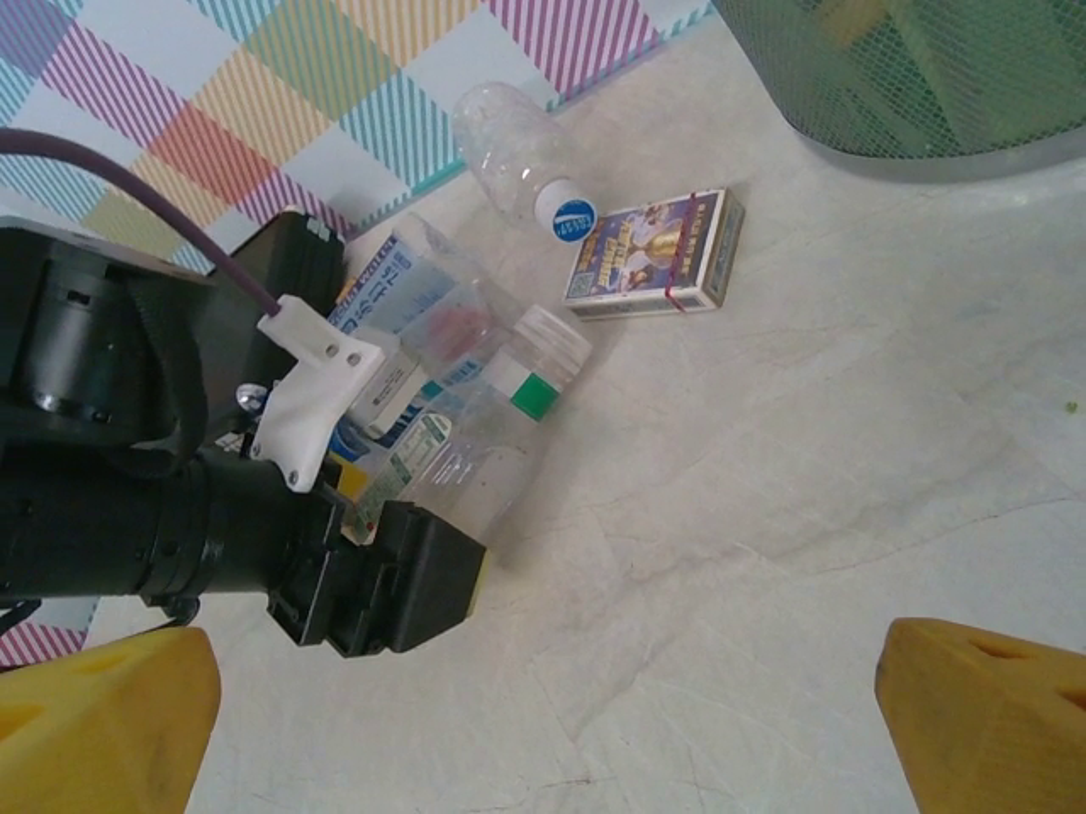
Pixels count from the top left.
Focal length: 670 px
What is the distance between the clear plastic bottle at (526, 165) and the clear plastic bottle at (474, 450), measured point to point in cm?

17.2 centimetres

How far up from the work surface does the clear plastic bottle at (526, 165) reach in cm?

6.2 centimetres

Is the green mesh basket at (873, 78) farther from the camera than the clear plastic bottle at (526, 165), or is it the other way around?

the clear plastic bottle

